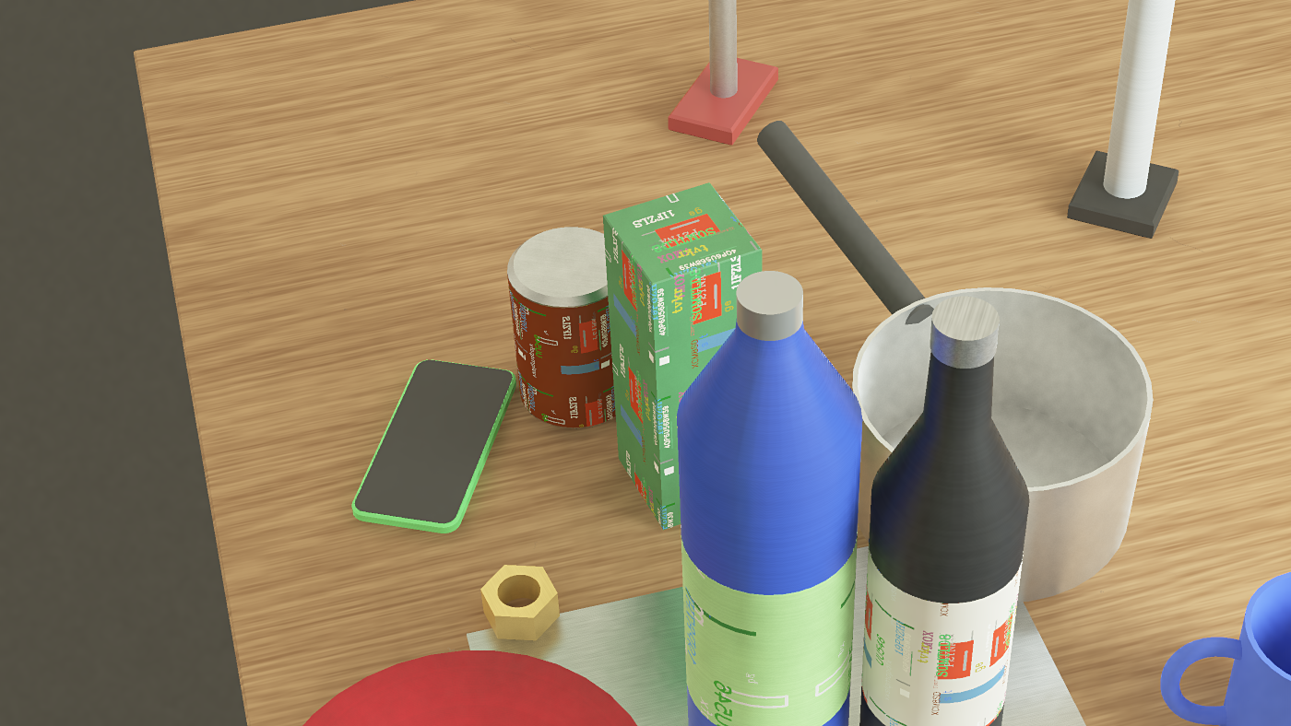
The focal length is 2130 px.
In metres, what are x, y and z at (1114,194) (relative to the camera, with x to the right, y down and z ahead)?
(0.323, -0.116, 1.468)

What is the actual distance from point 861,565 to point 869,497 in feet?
0.14

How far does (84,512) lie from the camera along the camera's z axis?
240.2cm

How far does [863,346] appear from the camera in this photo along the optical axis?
1247 mm

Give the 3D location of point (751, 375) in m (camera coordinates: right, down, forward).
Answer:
(0.048, 0.006, 0.967)

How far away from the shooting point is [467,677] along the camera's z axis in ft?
3.86

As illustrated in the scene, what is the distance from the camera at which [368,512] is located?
1.28 m

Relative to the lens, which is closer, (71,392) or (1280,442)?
(1280,442)

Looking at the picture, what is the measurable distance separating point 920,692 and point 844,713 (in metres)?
0.07

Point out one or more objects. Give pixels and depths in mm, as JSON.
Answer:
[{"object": "mug", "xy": [1252, 671], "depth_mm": 1079}, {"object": "bottle", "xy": [769, 521], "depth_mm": 995}]

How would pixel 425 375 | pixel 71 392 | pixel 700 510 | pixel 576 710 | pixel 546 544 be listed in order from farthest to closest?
1. pixel 71 392
2. pixel 425 375
3. pixel 546 544
4. pixel 576 710
5. pixel 700 510

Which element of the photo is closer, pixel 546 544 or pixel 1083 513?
pixel 1083 513

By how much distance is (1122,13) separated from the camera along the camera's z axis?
5.435 feet

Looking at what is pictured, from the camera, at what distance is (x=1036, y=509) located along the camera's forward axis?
46.00 inches

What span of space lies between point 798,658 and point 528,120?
24.93 inches

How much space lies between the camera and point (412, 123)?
1585 mm

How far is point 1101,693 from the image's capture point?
117.4cm

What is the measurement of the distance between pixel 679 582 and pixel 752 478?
27.8 centimetres
